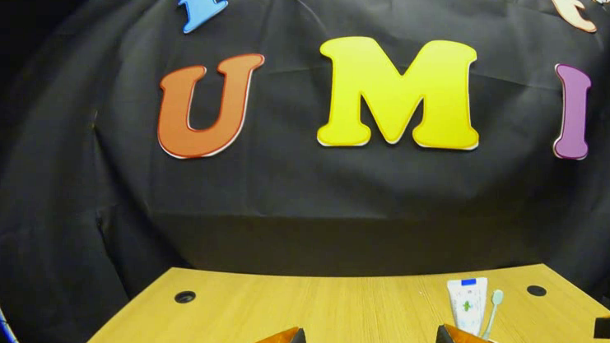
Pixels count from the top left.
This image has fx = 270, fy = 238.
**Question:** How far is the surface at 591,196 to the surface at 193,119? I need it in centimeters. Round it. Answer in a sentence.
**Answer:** It comes to 115 cm.

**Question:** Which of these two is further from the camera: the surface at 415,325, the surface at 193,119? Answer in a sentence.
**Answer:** The more distant is the surface at 193,119.

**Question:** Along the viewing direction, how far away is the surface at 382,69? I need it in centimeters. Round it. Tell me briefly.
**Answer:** About 55 cm.

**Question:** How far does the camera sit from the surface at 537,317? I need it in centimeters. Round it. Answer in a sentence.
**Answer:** The surface at 537,317 sits about 28 cm away.

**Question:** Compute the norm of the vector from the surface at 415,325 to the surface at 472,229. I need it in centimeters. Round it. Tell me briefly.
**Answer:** approx 32 cm

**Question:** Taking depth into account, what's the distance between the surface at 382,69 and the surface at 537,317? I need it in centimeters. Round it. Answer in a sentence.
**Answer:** My estimate is 71 cm.

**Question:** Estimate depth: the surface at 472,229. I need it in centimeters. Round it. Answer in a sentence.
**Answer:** It's roughly 53 cm from the lens.

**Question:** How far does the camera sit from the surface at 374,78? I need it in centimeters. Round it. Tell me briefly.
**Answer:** Looks like 56 cm.

